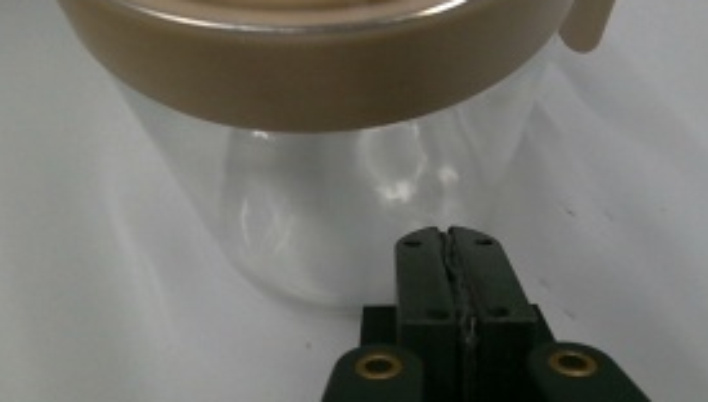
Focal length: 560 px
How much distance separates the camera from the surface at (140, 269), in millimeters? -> 148 millimeters
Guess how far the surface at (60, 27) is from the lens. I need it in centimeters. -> 19.3 centimeters
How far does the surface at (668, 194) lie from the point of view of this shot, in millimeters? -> 151 millimeters
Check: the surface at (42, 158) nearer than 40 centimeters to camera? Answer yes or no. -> Yes
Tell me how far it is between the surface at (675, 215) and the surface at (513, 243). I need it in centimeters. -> 4.7 centimeters
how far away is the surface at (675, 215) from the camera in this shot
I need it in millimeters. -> 147 millimeters
